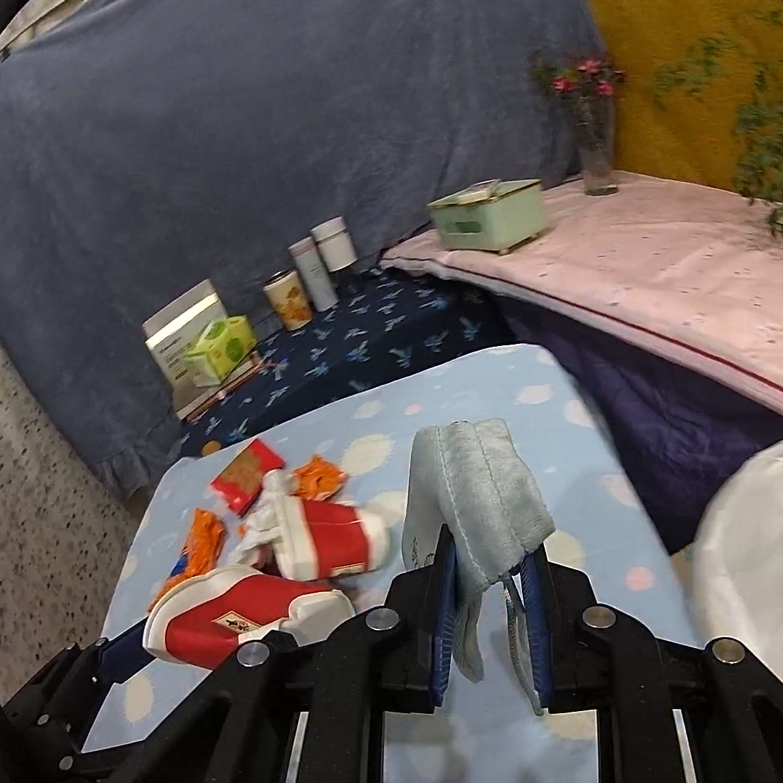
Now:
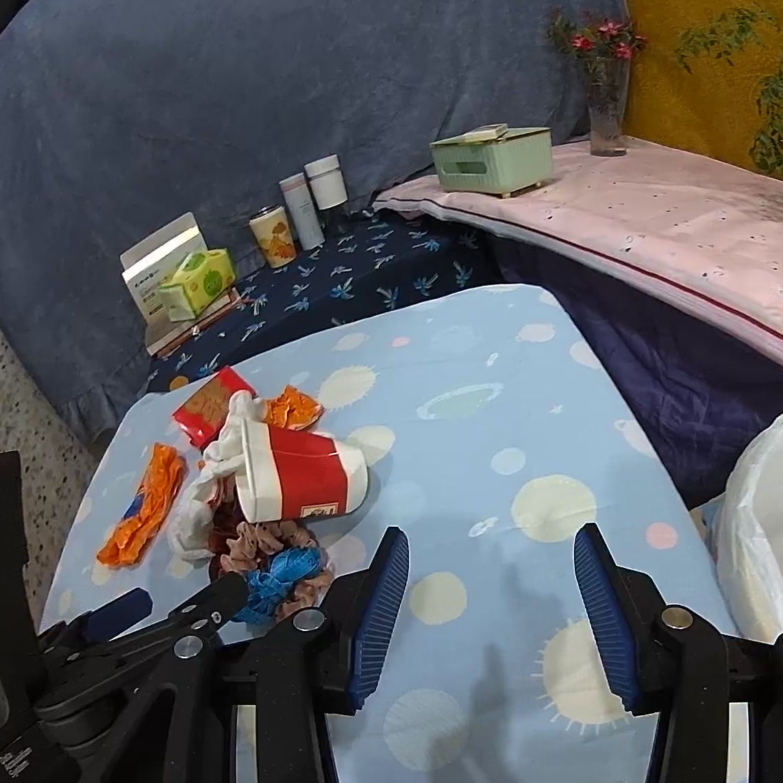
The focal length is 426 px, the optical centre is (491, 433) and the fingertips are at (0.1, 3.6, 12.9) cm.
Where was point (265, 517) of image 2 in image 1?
[303, 578]
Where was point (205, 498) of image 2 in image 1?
[249, 562]
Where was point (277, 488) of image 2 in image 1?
[312, 553]
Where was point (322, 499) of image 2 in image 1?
[350, 561]
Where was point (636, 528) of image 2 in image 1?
[617, 573]
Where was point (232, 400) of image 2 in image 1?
[267, 477]
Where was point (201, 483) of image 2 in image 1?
[245, 549]
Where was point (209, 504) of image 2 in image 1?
[253, 567]
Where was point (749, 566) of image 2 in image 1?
[714, 603]
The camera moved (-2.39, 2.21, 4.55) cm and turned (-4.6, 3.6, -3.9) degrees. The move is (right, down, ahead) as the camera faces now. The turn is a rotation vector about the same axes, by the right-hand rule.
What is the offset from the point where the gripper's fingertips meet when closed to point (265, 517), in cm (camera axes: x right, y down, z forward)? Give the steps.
In image 1: (303, 578)
Lens distortion: too large to triangulate
Depth ≈ 22.3 cm
Right of the camera ≈ -13.4 cm
Down from the camera ≈ 5.0 cm
From the fingertips = (right, down, depth) - fingertips = (-13.4, 5.0, 22.3) - (0.1, 3.6, 12.9) = (-13.5, 1.4, 9.4) cm
Between the fingers? no
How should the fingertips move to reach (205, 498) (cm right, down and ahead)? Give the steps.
In image 1: (249, 562)
Lens distortion: too large to triangulate
Depth ≈ 24.6 cm
Right of the camera ≈ -20.0 cm
Down from the camera ≈ 4.5 cm
From the fingertips = (right, down, depth) - fingertips = (-20.0, 4.5, 24.6) - (0.1, 3.6, 12.9) = (-20.1, 0.9, 11.7) cm
Between the fingers? no
